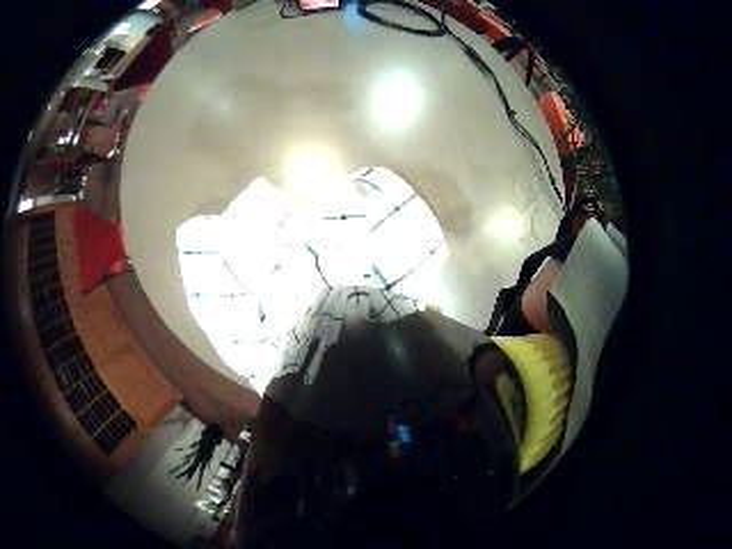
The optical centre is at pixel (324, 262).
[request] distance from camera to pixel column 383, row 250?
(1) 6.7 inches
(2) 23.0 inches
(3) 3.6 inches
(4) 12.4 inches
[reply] 1
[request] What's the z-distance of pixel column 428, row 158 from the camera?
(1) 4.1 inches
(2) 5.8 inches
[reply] 2
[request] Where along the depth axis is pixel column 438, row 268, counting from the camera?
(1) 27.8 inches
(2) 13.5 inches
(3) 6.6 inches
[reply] 3
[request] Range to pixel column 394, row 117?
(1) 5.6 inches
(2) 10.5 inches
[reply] 1
